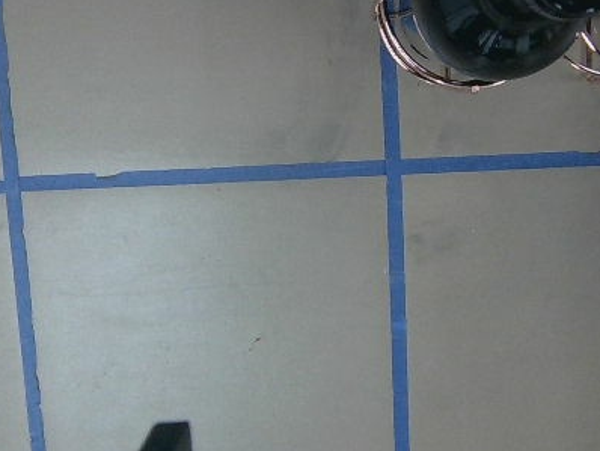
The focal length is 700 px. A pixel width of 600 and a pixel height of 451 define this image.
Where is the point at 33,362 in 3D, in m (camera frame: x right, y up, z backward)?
(-0.176, -0.090, -0.486)

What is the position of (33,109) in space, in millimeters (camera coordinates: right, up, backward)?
(-168, 74, -451)

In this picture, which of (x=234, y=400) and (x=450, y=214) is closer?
(x=450, y=214)

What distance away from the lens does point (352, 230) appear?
447 millimetres

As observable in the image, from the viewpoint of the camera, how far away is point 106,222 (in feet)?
1.514

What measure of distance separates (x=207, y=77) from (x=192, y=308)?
0.150 metres

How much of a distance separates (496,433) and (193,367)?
0.673 feet

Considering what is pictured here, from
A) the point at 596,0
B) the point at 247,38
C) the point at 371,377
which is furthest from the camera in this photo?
the point at 371,377

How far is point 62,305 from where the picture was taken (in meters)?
0.476

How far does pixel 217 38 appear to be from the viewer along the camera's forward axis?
0.431 m

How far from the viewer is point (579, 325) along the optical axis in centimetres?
44.5

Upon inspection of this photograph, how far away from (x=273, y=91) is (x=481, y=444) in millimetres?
269

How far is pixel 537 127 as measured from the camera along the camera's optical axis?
0.422 meters

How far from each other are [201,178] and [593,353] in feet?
0.911

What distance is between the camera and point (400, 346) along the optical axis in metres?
0.459

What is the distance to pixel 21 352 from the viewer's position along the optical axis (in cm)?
48.5

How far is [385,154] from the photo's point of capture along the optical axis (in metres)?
0.435

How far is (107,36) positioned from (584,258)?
1.089ft

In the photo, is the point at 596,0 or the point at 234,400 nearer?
the point at 596,0

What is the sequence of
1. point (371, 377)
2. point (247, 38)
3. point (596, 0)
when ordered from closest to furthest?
point (596, 0)
point (247, 38)
point (371, 377)

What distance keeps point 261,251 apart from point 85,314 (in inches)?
4.90

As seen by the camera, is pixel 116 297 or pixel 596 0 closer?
pixel 596 0

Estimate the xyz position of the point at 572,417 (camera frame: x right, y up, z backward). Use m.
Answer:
(0.179, -0.126, -0.458)
